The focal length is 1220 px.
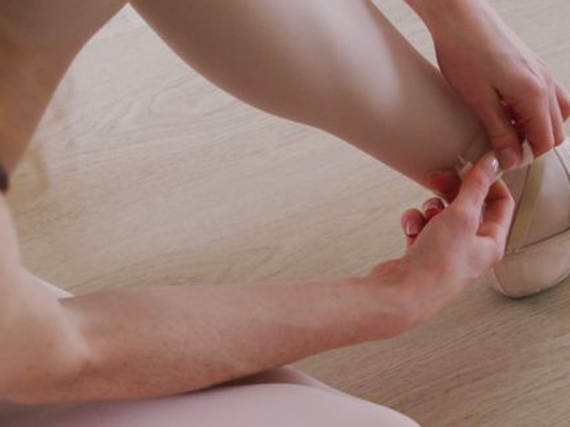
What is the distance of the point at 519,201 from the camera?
1060 millimetres

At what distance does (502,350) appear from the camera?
1102 millimetres

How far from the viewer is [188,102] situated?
4.16ft

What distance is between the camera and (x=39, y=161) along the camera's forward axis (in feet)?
4.08

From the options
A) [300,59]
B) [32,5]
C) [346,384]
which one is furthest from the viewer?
[346,384]

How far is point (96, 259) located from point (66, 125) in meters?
0.16

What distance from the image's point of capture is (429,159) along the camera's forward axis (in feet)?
3.32

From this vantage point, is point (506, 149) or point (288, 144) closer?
point (506, 149)

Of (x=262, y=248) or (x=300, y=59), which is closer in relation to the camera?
(x=300, y=59)

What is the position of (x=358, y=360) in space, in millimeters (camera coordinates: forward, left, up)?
(1110, -67, -134)

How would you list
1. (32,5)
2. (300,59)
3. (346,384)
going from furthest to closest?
(346,384) → (300,59) → (32,5)

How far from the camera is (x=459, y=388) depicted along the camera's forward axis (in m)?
1.09

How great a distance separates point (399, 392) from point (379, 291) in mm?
235

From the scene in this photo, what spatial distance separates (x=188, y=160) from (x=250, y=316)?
424mm

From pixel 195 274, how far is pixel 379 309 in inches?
13.0

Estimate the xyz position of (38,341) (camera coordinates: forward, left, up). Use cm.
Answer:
(69, 14, -7)

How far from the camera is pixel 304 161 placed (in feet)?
4.01

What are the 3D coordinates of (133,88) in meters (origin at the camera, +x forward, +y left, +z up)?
(1.28, 0.16, 0.13)

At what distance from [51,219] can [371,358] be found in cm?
34

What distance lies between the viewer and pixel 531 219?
1.06 metres

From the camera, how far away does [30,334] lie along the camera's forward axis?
2.21 feet

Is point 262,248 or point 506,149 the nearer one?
point 506,149

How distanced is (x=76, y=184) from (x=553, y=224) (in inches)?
18.6
